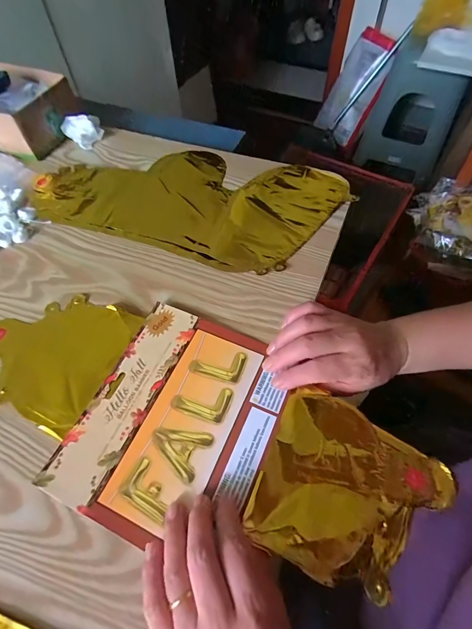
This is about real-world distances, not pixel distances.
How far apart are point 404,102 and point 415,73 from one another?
13.2cm

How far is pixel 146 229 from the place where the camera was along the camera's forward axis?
1.396 ft

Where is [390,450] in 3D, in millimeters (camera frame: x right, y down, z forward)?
(132, 116, 282)

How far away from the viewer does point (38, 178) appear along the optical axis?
49.7 centimetres

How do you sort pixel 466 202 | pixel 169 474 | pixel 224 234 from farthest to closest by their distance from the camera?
pixel 466 202 > pixel 224 234 > pixel 169 474

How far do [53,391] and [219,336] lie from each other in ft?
0.545

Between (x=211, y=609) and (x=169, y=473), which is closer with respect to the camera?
(x=211, y=609)

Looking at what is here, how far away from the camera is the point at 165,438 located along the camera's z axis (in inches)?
11.15

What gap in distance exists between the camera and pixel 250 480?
26.3 cm

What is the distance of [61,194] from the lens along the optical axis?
0.476 meters

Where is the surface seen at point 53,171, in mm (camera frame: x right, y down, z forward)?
(-284, -222, 512)

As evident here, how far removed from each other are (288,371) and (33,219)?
397 mm

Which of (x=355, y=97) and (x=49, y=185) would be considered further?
(x=355, y=97)

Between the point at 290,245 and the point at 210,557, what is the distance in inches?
12.44

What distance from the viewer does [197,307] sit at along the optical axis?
0.356 meters

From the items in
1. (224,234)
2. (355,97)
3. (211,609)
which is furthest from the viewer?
(355,97)

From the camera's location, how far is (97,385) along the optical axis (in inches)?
12.31

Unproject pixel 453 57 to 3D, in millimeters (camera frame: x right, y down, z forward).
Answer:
(871, -1028, 1317)

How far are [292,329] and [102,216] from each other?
1.016ft

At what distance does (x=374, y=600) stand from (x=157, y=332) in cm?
28.4

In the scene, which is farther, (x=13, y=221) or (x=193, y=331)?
(x=13, y=221)

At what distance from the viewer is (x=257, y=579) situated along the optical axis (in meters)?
0.204

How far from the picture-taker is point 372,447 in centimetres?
28.3
